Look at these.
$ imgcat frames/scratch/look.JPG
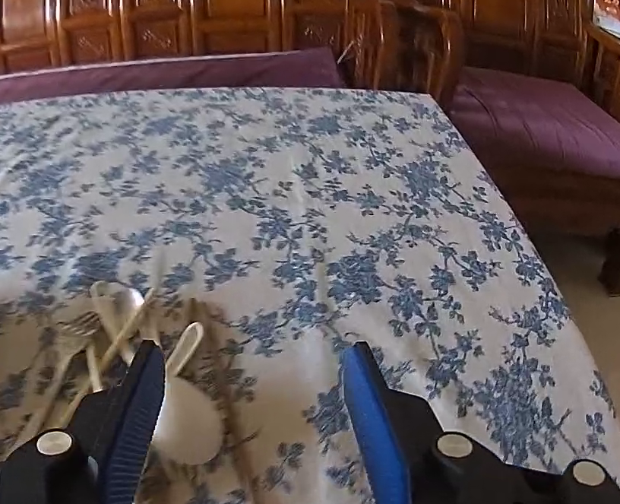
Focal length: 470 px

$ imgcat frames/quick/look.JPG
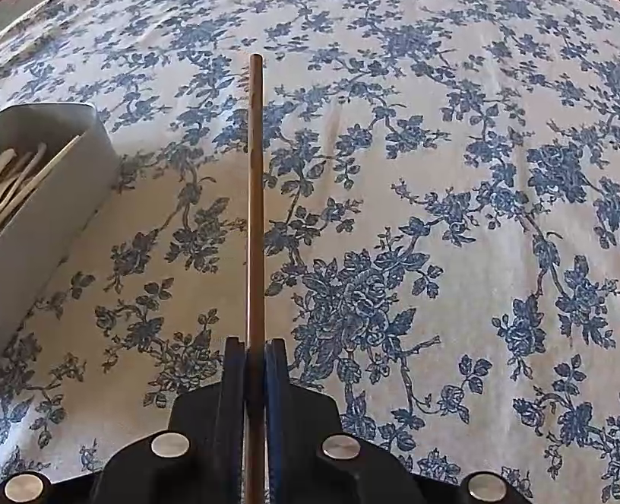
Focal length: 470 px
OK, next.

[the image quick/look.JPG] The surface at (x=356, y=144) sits 325 mm from the camera.
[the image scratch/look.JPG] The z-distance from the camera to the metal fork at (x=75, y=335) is 328 mm.
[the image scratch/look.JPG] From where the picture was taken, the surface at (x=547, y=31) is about 1252 mm away.
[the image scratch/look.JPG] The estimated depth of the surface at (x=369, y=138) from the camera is 612 mm.
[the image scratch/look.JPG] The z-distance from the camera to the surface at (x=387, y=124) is 652 mm.
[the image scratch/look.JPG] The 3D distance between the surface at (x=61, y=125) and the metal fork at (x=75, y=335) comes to 436 mm.
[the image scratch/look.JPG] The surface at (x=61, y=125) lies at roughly 620 mm from the camera.
